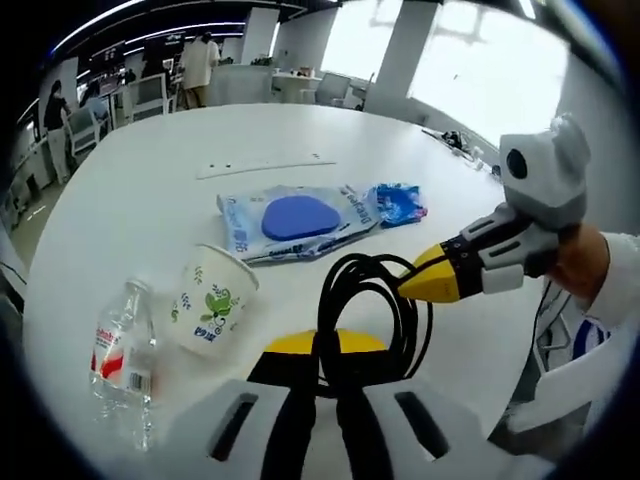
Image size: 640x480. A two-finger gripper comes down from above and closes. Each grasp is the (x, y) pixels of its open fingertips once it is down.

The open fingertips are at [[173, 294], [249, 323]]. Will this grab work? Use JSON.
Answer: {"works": true}

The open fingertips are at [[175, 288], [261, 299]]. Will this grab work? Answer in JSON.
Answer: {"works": true}

